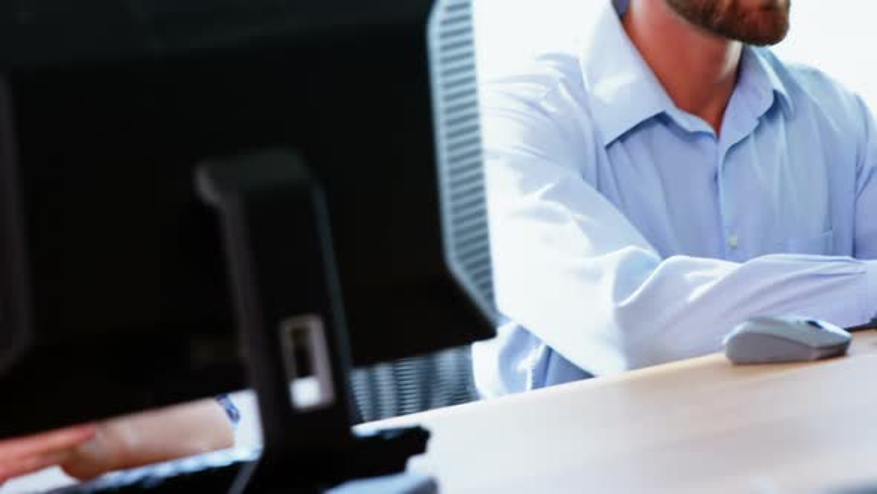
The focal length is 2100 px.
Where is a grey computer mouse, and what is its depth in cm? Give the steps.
Pixel: (785, 339)
Edges: (724, 342), (850, 338)
Span in the image = sqrt((850 - 724)^2 + (342 - 338)^2) = 126 px
Actual span ≈ 10.8 cm
Distance = focal length * actual span / span in the image = 2100 * 10.8 / 126 = 180.0 cm
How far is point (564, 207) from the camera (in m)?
2.113
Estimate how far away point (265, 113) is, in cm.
139.9
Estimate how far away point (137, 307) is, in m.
1.389
